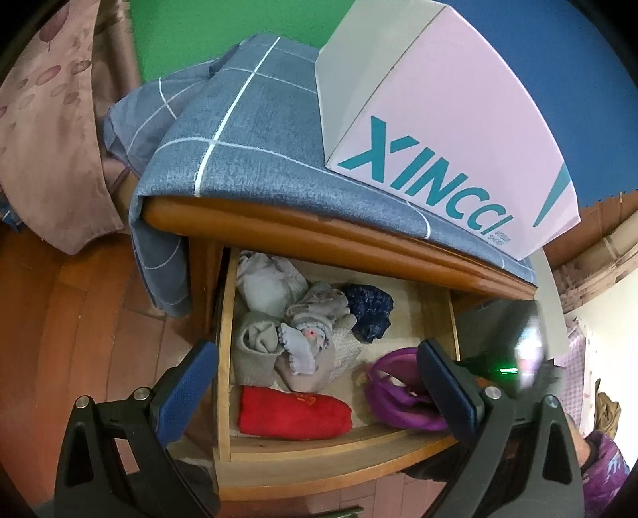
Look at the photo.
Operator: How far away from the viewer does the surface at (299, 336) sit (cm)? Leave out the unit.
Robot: 22.9
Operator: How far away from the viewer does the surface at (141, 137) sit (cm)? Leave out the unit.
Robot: 28.2
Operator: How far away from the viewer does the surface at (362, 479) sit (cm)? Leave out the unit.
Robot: 15.5
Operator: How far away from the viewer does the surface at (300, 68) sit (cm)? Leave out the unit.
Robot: 20.3
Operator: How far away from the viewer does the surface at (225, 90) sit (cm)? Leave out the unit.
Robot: 13.1
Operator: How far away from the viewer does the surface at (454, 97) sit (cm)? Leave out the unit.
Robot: 8.4
